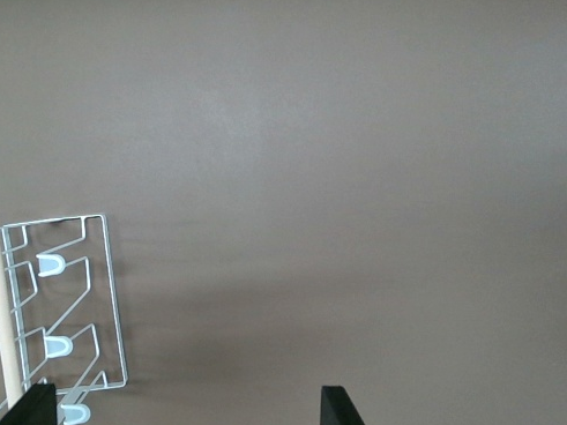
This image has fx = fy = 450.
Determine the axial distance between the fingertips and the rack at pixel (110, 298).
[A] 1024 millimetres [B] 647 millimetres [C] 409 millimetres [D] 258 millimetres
C
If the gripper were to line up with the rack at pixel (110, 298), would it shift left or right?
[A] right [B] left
B
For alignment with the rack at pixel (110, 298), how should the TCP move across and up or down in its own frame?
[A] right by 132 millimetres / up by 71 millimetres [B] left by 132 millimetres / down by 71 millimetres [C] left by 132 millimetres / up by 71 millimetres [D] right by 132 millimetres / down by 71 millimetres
B
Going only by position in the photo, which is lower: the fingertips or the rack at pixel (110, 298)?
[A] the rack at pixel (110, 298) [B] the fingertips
B
